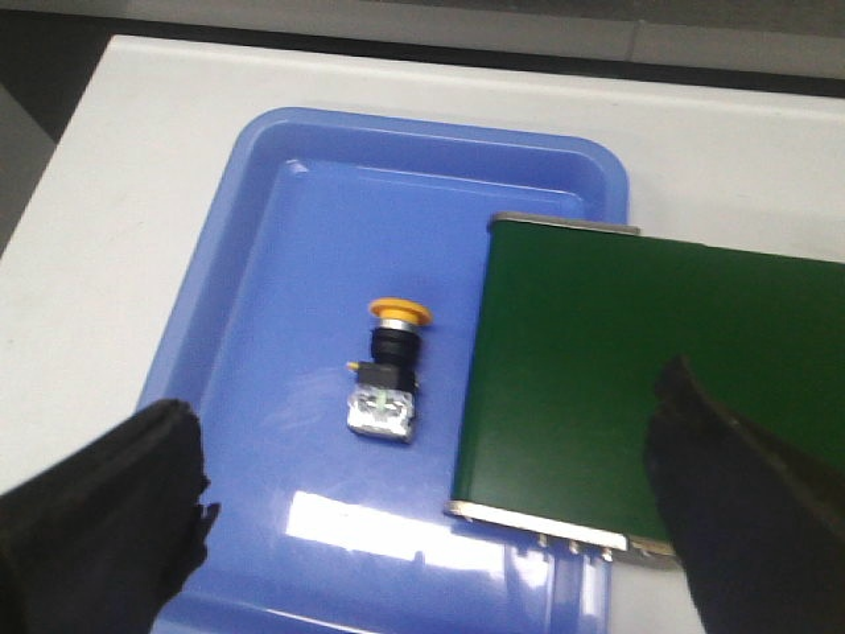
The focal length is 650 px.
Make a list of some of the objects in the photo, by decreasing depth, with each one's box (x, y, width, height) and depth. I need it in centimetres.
blue plastic tray: [141, 110, 486, 524], 43.7 cm
small bottle with orange cap: [347, 297, 86, 145], 34.6 cm
dark green board: [452, 219, 393, 321], 31.8 cm

